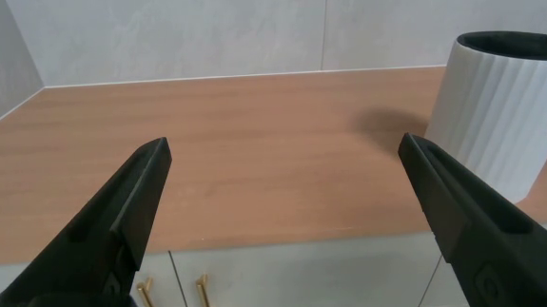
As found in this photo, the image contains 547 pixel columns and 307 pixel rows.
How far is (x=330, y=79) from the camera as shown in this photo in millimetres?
841

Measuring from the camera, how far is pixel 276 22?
2.644 feet

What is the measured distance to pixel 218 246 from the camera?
1.230 ft

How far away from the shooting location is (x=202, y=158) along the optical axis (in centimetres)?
53.0

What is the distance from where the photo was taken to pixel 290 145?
0.558 metres

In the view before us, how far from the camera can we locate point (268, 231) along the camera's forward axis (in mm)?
392

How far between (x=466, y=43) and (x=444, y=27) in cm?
54.4

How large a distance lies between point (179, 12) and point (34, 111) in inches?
16.33

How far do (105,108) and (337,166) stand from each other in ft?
1.805

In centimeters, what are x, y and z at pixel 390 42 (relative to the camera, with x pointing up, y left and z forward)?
(30.8, -32.2, 87.1)

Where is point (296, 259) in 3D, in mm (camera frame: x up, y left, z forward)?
(-142, -29, 409)

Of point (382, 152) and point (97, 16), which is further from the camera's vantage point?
point (97, 16)

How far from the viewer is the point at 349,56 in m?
0.880

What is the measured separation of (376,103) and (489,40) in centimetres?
29.3

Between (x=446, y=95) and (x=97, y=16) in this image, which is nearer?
(x=446, y=95)

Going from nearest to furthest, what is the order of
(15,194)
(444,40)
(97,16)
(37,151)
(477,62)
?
(477,62) → (15,194) → (37,151) → (97,16) → (444,40)

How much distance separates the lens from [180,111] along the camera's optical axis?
68.5 cm

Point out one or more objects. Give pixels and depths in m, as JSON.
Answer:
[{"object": "holder", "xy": [500, 108], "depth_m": 0.357}]
